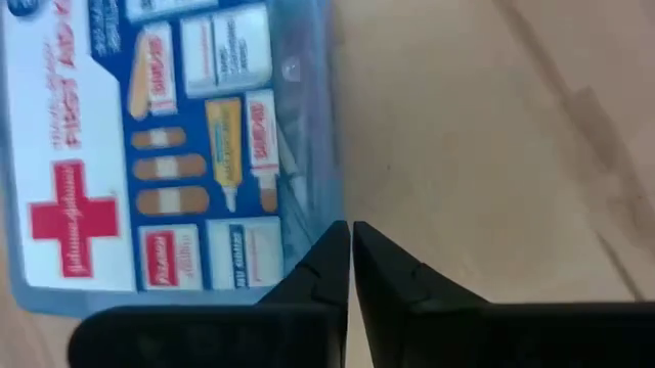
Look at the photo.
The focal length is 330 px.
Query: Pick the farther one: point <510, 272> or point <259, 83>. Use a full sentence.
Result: Depth comparison of point <510, 272> and point <259, 83>: the farther is point <510, 272>.
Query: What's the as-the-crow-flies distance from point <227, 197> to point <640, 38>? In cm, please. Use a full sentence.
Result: The segment joining point <227, 197> and point <640, 38> has a length of 16.2 cm.
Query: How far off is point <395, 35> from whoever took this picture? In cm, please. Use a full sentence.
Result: Point <395, 35> is at a depth of 14.0 cm.
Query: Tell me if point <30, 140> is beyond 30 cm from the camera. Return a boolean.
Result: False
